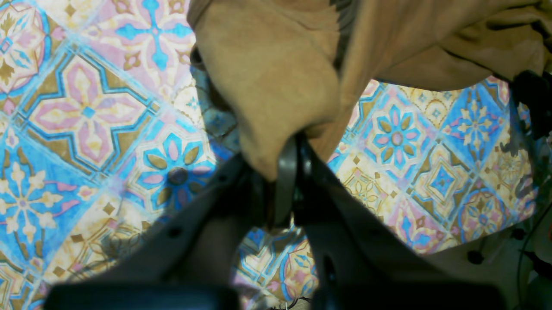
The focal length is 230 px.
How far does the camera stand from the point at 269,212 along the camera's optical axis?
10.4 centimetres

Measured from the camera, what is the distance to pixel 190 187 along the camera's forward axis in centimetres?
22.0

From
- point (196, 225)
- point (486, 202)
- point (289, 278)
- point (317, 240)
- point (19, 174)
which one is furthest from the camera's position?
point (486, 202)

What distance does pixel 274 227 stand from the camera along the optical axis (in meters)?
0.107

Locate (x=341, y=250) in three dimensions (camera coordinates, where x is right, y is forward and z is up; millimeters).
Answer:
(18, 68, -27)

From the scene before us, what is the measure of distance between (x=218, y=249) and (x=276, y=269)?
195 millimetres

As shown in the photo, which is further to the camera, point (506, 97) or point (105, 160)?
point (506, 97)

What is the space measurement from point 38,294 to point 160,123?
175 mm

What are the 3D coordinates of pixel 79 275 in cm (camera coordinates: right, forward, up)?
(-17.3, 19.9, -10.2)

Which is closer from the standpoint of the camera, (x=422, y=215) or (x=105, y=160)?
(x=105, y=160)

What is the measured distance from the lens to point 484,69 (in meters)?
0.271

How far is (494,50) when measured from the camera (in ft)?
0.872

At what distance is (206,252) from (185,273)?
11 millimetres

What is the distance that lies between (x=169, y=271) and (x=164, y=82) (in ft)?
0.660

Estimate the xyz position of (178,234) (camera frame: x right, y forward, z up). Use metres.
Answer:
(-0.027, 0.062, -0.021)

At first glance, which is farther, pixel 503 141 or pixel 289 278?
pixel 503 141

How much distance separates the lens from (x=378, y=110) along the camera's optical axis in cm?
27.2

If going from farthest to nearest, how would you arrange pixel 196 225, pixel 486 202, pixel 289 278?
pixel 486 202, pixel 289 278, pixel 196 225

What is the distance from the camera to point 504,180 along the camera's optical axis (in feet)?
1.080

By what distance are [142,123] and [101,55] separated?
0.064 meters

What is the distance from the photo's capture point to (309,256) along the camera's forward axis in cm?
25.5

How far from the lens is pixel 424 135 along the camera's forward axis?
29.1 cm

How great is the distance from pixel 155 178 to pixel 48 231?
0.093 m
